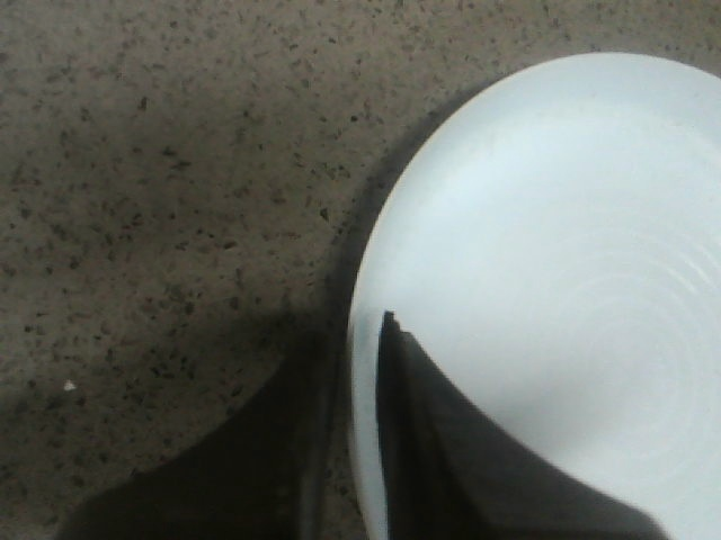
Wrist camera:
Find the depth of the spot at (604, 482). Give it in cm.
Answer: 15.3 cm.
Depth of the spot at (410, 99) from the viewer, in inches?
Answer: Around 6.4 in.
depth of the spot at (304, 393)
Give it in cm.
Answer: It's 9.4 cm away.
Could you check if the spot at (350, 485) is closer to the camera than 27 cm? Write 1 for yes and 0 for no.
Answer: 1
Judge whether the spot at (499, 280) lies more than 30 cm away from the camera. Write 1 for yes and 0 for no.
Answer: 0
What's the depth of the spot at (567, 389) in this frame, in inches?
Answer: It's roughly 6.2 in from the lens.
